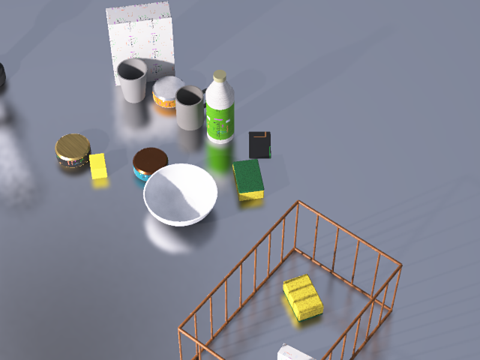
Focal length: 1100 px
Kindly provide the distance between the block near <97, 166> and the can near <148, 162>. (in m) 0.12
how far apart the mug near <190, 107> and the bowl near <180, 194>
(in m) 0.22
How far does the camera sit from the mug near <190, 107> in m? 2.66
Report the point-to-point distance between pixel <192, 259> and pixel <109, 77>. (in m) 0.61
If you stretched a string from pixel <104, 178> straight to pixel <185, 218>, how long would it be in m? 0.23
